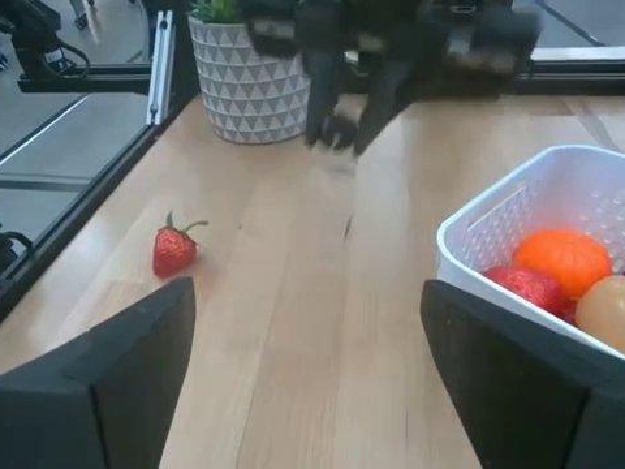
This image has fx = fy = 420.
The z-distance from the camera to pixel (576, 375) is 6.6 cm.
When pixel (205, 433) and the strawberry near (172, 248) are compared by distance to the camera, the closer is pixel (205, 433).
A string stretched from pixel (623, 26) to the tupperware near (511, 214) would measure 425.2 cm.
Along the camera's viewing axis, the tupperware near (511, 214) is 26.2 cm out.
